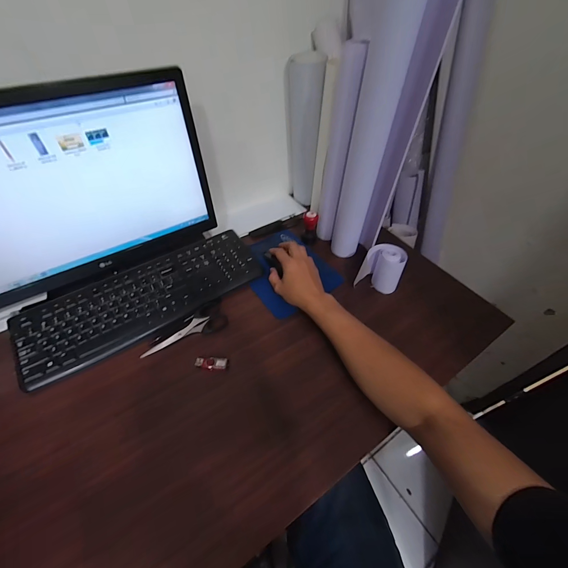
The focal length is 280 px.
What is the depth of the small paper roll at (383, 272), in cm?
56.5
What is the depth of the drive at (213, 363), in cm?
46.1
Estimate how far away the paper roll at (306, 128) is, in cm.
65.4
